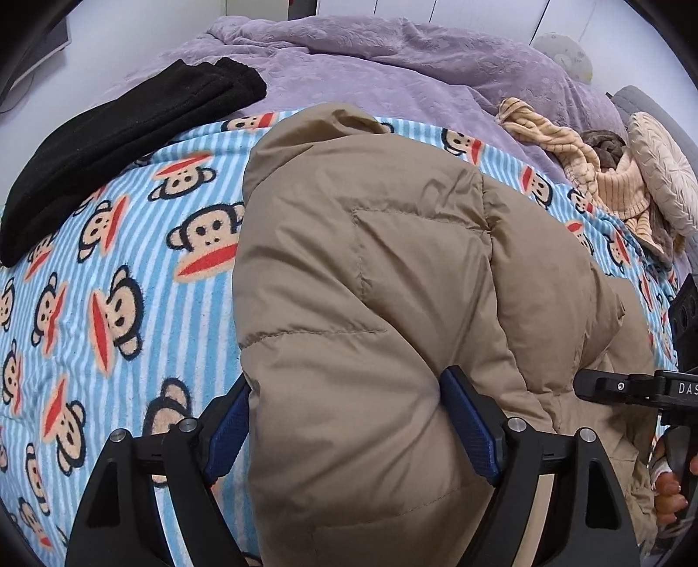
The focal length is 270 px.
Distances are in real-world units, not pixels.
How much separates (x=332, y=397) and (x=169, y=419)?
0.449 ft

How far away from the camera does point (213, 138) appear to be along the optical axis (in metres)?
0.24

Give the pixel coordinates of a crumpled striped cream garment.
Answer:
[581, 162]

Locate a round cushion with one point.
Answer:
(662, 173)

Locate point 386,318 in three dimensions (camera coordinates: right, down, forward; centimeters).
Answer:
(1.3, 0.8, 9.9)

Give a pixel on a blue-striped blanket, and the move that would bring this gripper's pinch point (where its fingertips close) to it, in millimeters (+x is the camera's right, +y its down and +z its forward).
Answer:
(130, 305), offset (-171, -29, 26)

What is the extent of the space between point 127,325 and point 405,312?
0.20 metres

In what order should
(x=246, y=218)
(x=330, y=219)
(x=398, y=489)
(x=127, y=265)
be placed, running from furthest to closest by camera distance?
(x=127, y=265) > (x=246, y=218) > (x=330, y=219) > (x=398, y=489)

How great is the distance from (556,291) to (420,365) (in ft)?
0.26

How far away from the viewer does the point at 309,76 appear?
0.37m

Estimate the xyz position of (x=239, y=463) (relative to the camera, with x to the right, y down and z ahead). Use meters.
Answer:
(-0.072, 0.106, 0.138)

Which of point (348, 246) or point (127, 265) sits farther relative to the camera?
point (127, 265)

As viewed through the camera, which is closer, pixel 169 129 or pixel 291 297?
pixel 291 297

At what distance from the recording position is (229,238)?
0.20m

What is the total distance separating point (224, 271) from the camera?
18.4 centimetres

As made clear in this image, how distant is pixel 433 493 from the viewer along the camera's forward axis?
0.253ft

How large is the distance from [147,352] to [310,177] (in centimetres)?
16.1

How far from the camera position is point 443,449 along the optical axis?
8.6 centimetres

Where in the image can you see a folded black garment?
(121,144)

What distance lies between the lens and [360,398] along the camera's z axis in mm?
84

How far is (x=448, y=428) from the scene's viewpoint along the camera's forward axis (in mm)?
92
